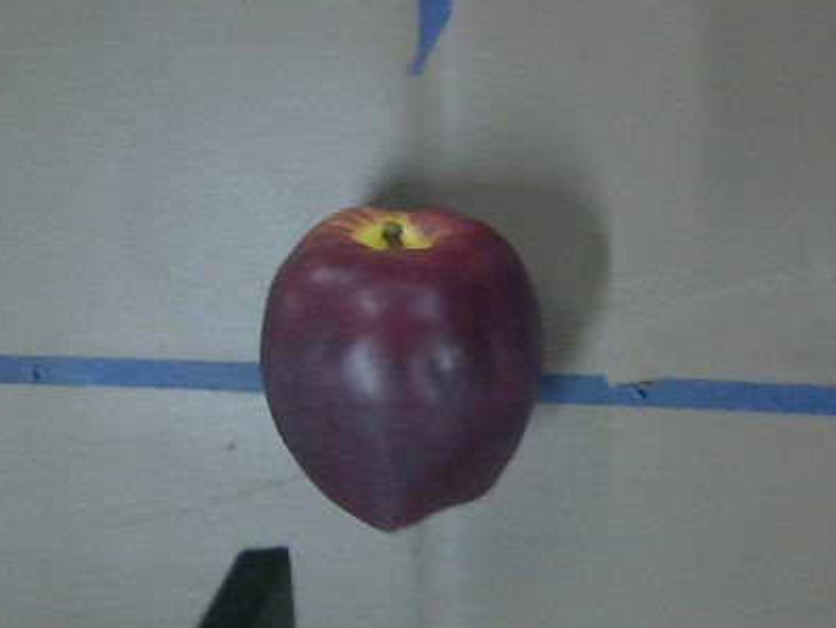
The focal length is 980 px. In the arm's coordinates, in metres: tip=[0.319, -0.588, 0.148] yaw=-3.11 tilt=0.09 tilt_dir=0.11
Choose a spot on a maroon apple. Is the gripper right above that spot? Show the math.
Maroon apple: pixel (403, 317)
Spot straight below the gripper: (595, 339)
Gap right in the image ≈ -0.048 m
Gap up in the image ≈ 0.021 m
Image right, in the arm's axes = (cos(yaw), sin(yaw)) = (cos(-3.11), sin(-3.11)) = (-1.000, -0.032)
Image up, in the arm's axes = (-sin(yaw), cos(yaw)) = (0.032, -1.000)
Move = gap right · image right + gap up · image up = -0.048 · (-1.000, -0.032) + 0.021 · (0.032, -1.000) = (0.049, -0.019) m
New position = tip + move = (0.319, -0.588) + (0.049, -0.019) = (0.368, -0.607) m
Distance to move = √(0.049² + (-0.019)²) = 0.053 m
Lined up (within 0.02 m)? 0.053 ≥ 0.02, so no
